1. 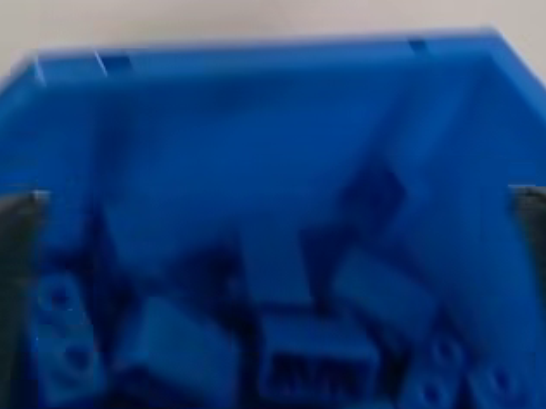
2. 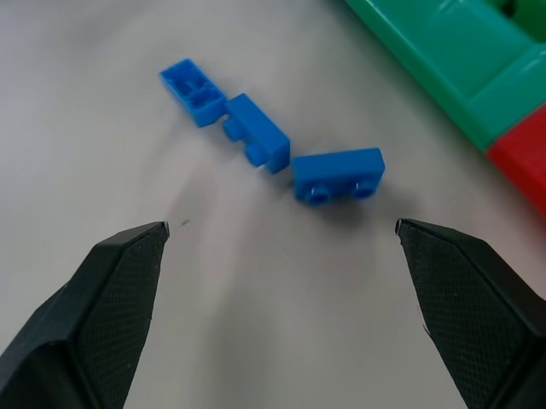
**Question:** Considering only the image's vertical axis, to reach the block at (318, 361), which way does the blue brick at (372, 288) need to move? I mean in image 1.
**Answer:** down

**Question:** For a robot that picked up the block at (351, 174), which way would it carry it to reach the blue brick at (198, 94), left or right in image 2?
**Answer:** left

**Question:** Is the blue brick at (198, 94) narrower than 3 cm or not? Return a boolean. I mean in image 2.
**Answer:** true

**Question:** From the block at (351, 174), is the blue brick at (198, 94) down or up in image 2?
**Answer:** up

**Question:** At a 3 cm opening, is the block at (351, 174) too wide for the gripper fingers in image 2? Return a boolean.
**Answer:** false

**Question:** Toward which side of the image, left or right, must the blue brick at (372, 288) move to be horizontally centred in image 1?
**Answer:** left

